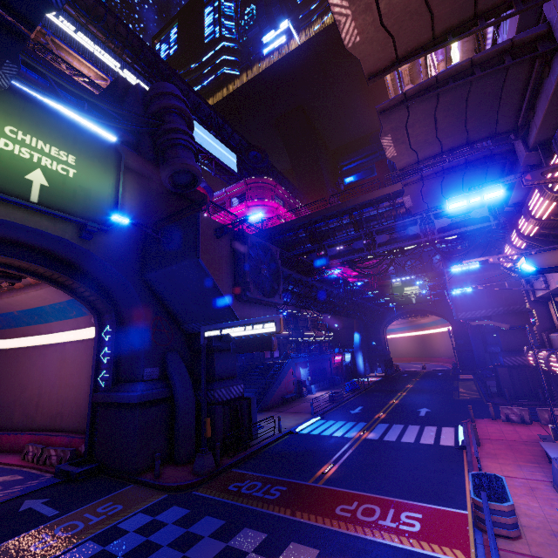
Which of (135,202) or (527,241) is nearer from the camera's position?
(527,241)

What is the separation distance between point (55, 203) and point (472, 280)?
101 feet

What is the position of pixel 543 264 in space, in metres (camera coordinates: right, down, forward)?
(2.23, -0.12, 2.35)

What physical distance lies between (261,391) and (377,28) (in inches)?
1222

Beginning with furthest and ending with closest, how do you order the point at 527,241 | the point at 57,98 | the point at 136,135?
the point at 136,135, the point at 57,98, the point at 527,241

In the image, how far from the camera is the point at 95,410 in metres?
17.7

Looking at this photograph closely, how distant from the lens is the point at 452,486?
1120 cm

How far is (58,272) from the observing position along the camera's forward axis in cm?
1571

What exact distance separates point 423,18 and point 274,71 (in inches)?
3251

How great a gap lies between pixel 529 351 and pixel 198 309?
56.2ft

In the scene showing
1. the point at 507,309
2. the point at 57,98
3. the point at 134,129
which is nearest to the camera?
the point at 57,98

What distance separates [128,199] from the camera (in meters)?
17.5

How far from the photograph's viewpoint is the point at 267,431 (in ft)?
67.3

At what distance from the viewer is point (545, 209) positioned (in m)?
7.79

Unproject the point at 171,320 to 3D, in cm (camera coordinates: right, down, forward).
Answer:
(-709, 273, 1838)

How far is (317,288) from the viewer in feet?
99.5

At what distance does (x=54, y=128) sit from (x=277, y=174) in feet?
183

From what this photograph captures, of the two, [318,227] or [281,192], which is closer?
[318,227]

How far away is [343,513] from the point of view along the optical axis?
989 centimetres

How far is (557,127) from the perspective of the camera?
8742mm

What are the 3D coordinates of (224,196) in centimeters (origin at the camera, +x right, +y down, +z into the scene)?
(-1057, -1598, 5412)

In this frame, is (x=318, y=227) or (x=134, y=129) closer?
(x=134, y=129)

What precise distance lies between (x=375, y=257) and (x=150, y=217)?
791 inches
